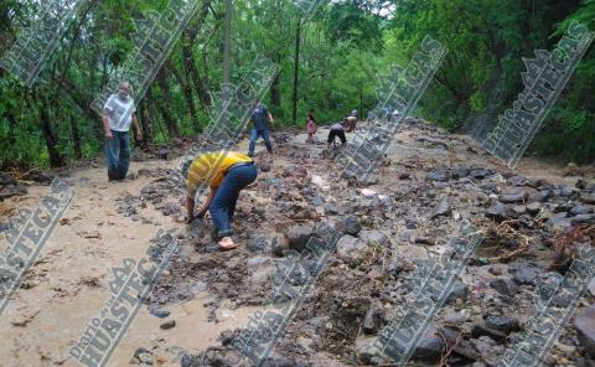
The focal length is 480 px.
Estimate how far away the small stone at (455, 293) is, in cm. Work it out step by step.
Opposite edges: (460, 281), (449, 303)
Real span ≈ 20.4 cm
Span in the image = √((460 − 449)² + (303 − 281)²) = 25 px
Distance = focal length × real span ÷ span in the image = 480 × 20.4 ÷ 25 = 391.7 cm
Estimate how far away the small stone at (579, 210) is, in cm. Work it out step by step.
Opposite edges: (568, 211), (592, 208)
Real span ≈ 28.5 cm
Span in the image = √((592 − 568)² + (211 − 208)²) = 24 px
Distance = focal length × real span ÷ span in the image = 480 × 28.5 ÷ 24 = 570.0 cm
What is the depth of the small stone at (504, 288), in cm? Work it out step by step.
Opposite edges: (489, 283), (516, 289)
Real span ≈ 23.0 cm
Span in the image = √((516 − 489)² + (289 − 283)²) = 28 px
Distance = focal length × real span ÷ span in the image = 480 × 23.0 ÷ 28 = 394.3 cm
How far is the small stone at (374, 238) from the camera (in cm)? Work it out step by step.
Opposite edges: (358, 237), (387, 237)
Real span ≈ 29.9 cm
Span in the image = 387 − 358 = 29 px
Distance = focal length × real span ÷ span in the image = 480 × 29.9 ÷ 29 = 494.9 cm
